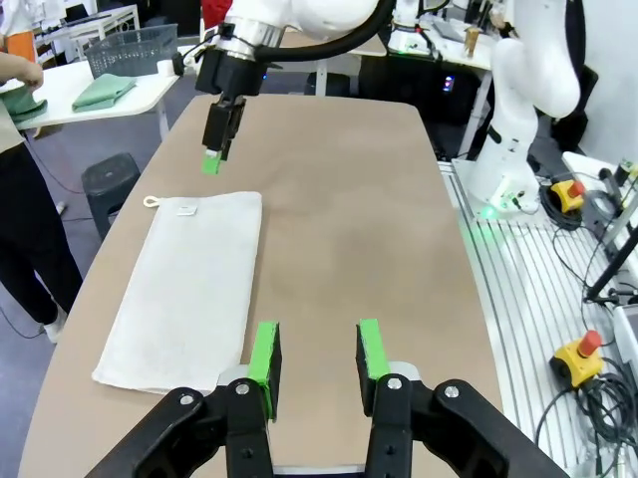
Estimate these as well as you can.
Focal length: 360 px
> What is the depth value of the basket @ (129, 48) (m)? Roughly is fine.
0.96 m
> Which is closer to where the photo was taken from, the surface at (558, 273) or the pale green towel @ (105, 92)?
the surface at (558, 273)
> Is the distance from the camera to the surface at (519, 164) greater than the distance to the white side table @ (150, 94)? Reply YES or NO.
NO
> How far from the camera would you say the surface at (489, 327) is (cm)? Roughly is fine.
62 cm
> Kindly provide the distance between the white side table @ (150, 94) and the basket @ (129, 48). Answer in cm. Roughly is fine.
23 cm
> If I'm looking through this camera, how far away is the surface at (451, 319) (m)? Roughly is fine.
0.47 m
